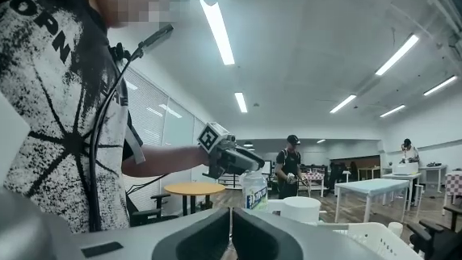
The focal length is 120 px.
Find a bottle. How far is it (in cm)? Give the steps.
Position in the image: (254, 182)
Edges: (243, 192), (266, 189)
Size in pixels = √((266 − 243)² + (192 − 189)²) = 23 px
True size ≈ 5.7 cm
Distance = focal length × true size ÷ size in pixels = 120 × 5.7 ÷ 23 = 29.7 cm
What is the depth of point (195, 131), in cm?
329.7
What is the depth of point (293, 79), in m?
3.25
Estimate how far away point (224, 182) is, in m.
5.66
